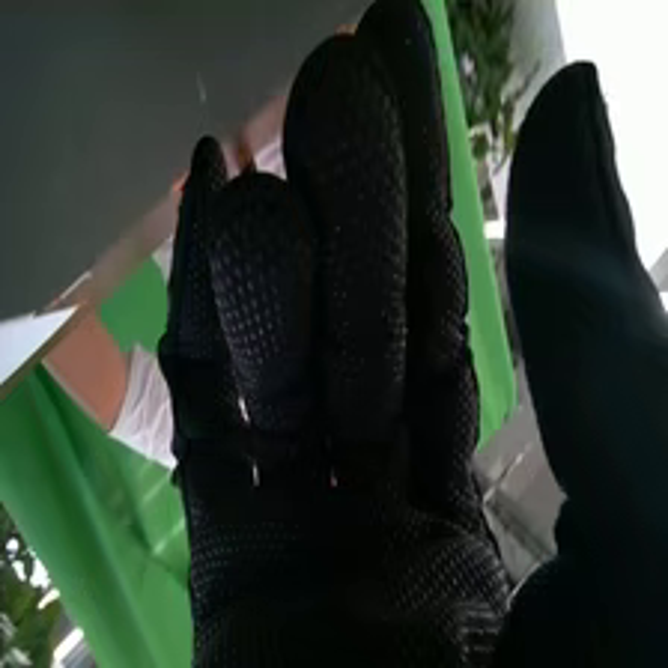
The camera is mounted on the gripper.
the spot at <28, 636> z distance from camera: 93.1 inches.
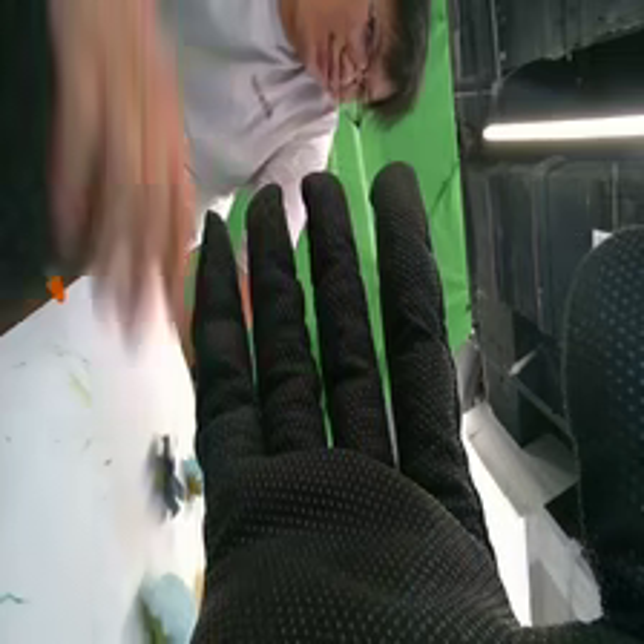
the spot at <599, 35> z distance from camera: 62.2 inches.
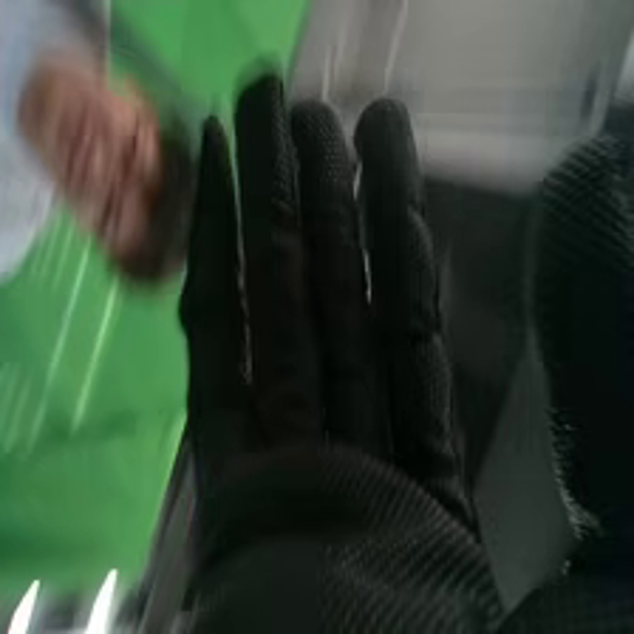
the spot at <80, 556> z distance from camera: 46.7 inches.
